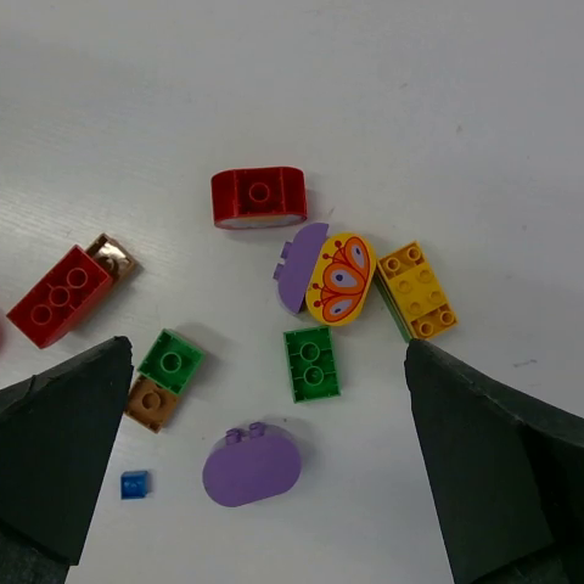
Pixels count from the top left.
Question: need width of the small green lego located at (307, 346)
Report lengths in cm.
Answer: 3.1 centimeters

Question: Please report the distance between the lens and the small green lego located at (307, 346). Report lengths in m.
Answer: 0.324 meters

